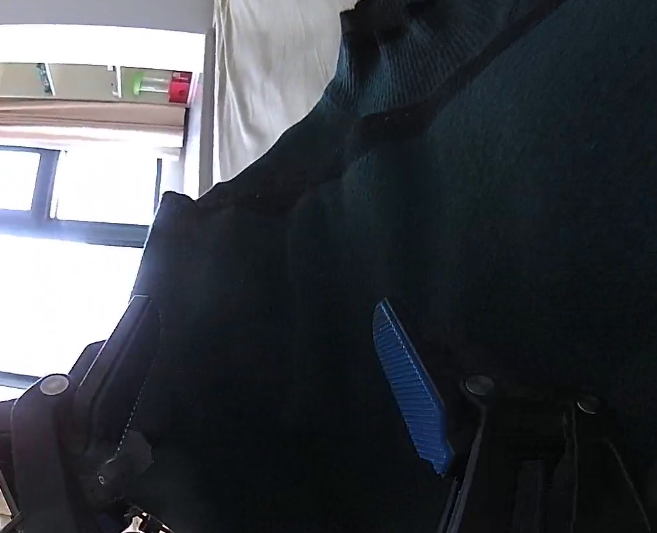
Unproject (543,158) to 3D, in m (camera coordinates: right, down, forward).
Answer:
(0.081, -0.036, 0.132)

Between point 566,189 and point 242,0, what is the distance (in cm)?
74.3

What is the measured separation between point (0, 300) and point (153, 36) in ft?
6.481

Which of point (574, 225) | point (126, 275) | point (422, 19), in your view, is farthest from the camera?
point (126, 275)

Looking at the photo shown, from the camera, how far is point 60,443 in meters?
0.058

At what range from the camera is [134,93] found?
2272 mm

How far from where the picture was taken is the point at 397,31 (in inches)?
7.90

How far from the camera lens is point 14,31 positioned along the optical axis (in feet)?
4.631

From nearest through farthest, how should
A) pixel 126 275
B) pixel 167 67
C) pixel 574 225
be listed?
pixel 574 225 < pixel 167 67 < pixel 126 275

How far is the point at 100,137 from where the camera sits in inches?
88.60

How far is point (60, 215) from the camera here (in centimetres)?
230.4

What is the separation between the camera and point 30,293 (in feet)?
7.057

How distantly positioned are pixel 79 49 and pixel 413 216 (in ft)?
7.772

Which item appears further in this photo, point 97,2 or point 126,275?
point 126,275

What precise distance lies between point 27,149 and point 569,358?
126.27 inches

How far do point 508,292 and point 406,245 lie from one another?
0.057 meters

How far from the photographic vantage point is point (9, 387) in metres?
1.876

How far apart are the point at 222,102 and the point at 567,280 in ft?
2.580

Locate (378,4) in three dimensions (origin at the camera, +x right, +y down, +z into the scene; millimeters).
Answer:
(36, -158, 212)

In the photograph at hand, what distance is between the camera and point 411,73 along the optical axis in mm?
193

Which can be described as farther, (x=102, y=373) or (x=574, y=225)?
(x=574, y=225)

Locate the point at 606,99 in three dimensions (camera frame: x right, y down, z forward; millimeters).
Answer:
(98, -50, 106)

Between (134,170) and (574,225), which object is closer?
(574,225)
